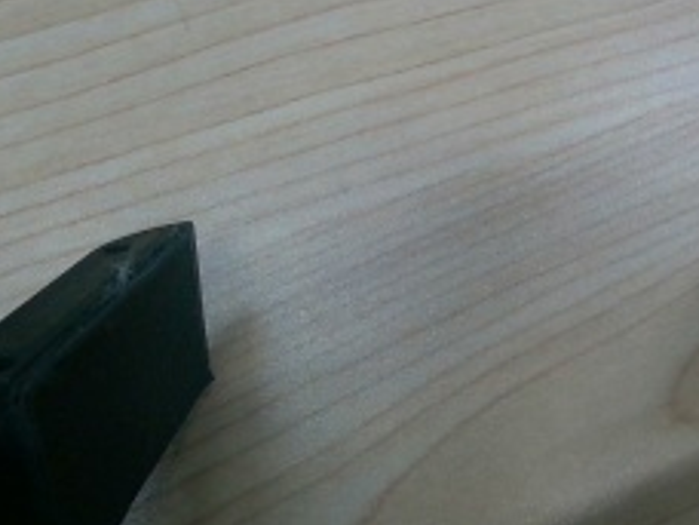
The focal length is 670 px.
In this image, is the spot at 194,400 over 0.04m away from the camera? Yes
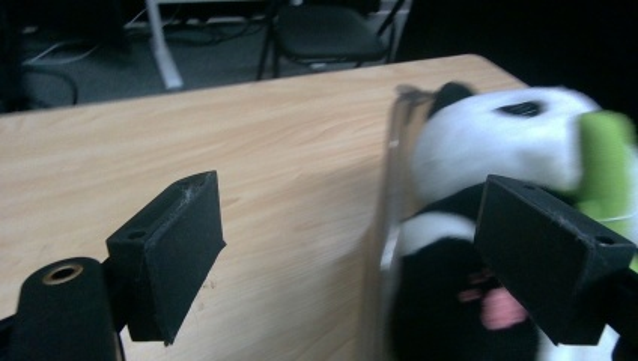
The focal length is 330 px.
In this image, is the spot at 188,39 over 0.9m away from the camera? Yes
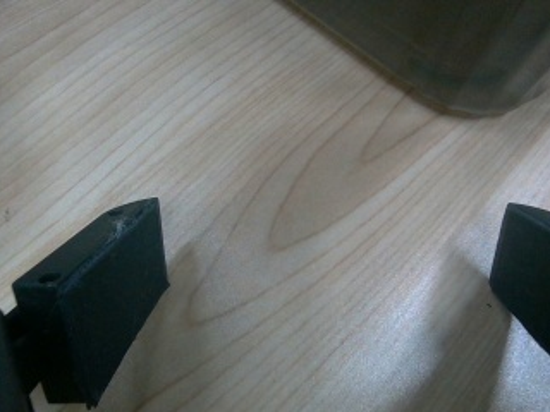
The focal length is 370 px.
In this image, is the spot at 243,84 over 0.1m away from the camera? Yes
